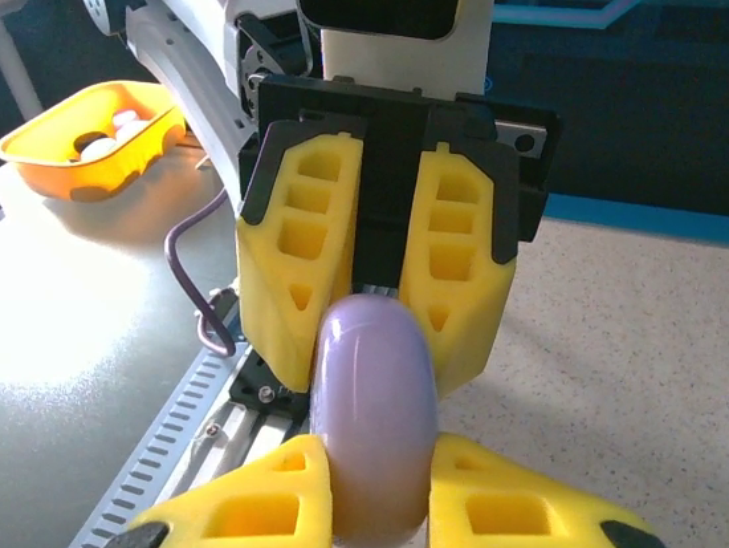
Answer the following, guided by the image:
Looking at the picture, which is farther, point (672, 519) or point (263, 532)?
point (672, 519)

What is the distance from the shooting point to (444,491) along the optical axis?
7.0cm

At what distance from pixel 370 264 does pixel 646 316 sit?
1.383 feet

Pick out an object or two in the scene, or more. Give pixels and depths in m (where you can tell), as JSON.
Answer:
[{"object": "case", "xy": [374, 427], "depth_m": 0.081}, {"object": "orange tray", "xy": [86, 149]}]

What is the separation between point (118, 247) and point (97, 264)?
0.108ft

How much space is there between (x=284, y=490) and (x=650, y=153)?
2.214 feet

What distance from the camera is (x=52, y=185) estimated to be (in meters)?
0.655

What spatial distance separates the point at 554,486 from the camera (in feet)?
0.232

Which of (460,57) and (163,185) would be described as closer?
(460,57)

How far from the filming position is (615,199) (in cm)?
66.7

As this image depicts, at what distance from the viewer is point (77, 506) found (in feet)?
1.247

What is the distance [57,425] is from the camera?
0.431 meters

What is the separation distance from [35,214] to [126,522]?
46.6 centimetres

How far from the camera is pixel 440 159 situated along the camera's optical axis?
13.4cm

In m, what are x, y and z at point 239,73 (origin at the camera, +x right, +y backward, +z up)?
(-0.075, -0.312, 0.120)

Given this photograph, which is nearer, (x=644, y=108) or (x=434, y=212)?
(x=434, y=212)

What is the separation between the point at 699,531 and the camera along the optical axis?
349 millimetres

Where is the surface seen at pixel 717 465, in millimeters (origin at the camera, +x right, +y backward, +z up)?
(267, -383, -144)
